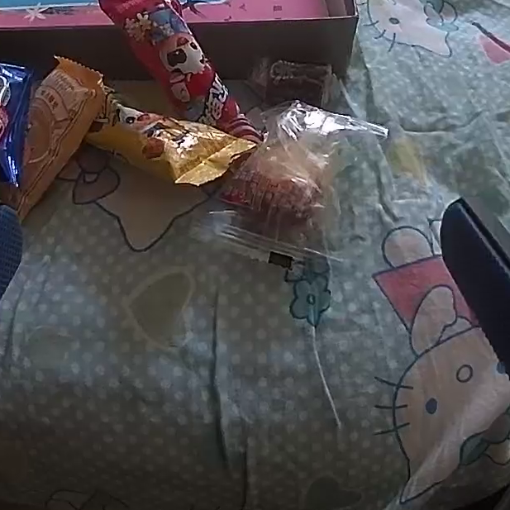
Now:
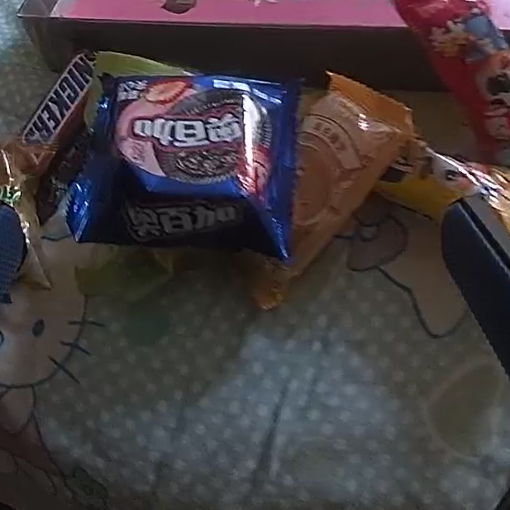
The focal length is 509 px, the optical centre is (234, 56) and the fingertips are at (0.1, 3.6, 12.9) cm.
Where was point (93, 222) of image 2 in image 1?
out of view
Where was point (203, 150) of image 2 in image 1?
out of view
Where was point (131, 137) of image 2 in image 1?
out of view
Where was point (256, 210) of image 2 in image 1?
out of view
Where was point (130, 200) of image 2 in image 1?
out of view
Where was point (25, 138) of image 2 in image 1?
out of view
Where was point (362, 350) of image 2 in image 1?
[79, 260]
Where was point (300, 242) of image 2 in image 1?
[30, 176]
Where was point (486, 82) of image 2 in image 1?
[166, 56]
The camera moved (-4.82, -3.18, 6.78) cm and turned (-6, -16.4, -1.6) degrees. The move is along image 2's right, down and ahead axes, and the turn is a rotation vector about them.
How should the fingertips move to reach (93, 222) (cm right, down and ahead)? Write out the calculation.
Match in image 1: out of view, so can't triangulate
Estimated depth ≈ 14.1 cm
Right of the camera ≈ -4.2 cm
Down from the camera ≈ 4.9 cm
From the fingertips = (right, down, depth) − fingertips = (-4.2, 4.9, 14.1) − (0.1, 3.6, 12.9) = (-4.3, 1.3, 1.2) cm
Between the fingers? maybe
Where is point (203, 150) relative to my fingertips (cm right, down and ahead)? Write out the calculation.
Match in image 1: out of view, so can't triangulate
Estimated depth ≈ 15.2 cm
Right of the camera = (x − centre x) × depth ÷ focal length = (203 − 234) × 15.2 ÷ 509 = -0.9 cm
Down from the camera = (y − centre y) × depth ÷ focal length = (150 − 56) × 15.2 ÷ 509 = 2.8 cm
From the fingertips = (right, down, depth) − fingertips = (-0.9, 2.8, 15.2) − (0.1, 3.6, 12.9) = (-1.0, -0.8, 2.3) cm
Between the fingers? no
